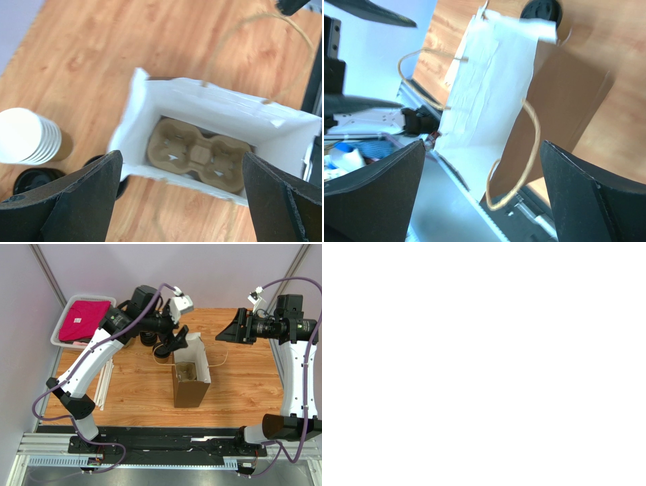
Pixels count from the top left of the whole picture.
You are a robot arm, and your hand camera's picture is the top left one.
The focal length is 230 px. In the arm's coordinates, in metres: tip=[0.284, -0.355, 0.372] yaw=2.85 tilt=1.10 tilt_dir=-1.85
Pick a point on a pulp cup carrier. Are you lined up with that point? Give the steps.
Pulp cup carrier: pixel (197, 152)
Going straight down, the gripper lands at: (185, 173)
Offset right in the picture ≈ 0.025 m
Offset up in the picture ≈ 0.043 m
Picture right, in the arm's axes = (cos(yaw), sin(yaw)) = (cos(2.85), sin(2.85)) = (-0.958, 0.287)
Picture up, in the arm's axes = (-sin(yaw), cos(yaw)) = (-0.287, -0.958)
Move = offset right × picture right + offset up × picture up = 0.025 × (-0.958, 0.287) + 0.043 × (-0.287, -0.958) = (-0.036, -0.034) m
Goal = tip + move = (0.284, -0.355) + (-0.036, -0.034) = (0.248, -0.389) m
Distance to move = √((-0.036)² + (-0.034)²) = 0.050 m
Lined up (within 0.02 m)? 0.050 ≥ 0.02, so no
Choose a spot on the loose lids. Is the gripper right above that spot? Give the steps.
Loose lids: pixel (34, 179)
Going straight down, the gripper lands at: (185, 173)
Offset right in the picture ≈ -0.301 m
Offset up in the picture ≈ -0.017 m
Picture right, in the arm's axes = (cos(yaw), sin(yaw)) = (cos(2.85), sin(2.85)) = (-0.958, 0.287)
Picture up, in the arm's axes = (-sin(yaw), cos(yaw)) = (-0.287, -0.958)
Move = offset right × picture right + offset up × picture up = -0.301 × (-0.958, 0.287) + (-0.017) × (-0.287, -0.958) = (0.293, -0.070) m
Goal = tip + move = (0.284, -0.355) + (0.293, -0.070) = (0.577, -0.425) m
Distance to move = √(0.293² + (-0.070)²) = 0.301 m
Lined up (within 0.02 m)? 0.301 ≥ 0.02, so no
